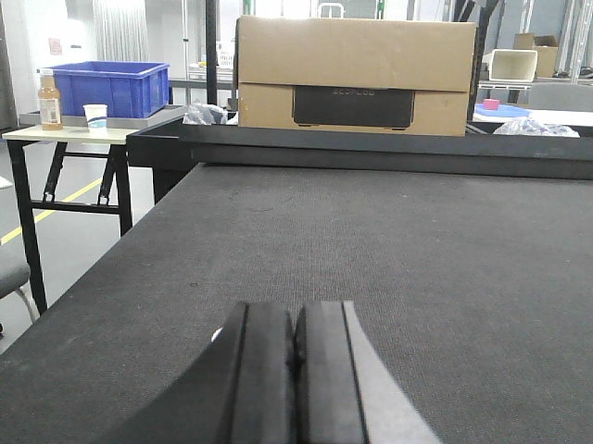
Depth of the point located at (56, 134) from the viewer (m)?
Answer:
approx. 1.555 m
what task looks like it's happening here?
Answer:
No clear task is visible; the gripper is just over a mostly empty dark surface.
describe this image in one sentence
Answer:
A wide dark flat surface fills the foreground, with dark gripper fingers at the bottom edge, a big cardboard box at the far end, and a side table and blue container in the background.
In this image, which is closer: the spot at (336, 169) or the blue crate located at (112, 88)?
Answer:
the spot at (336, 169)
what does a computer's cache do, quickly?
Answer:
Keeps frequently used data close for faster access
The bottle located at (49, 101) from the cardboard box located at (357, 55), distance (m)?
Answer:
approx. 1.145 m
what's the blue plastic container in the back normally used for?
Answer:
It's normally used for storing or carrying things.
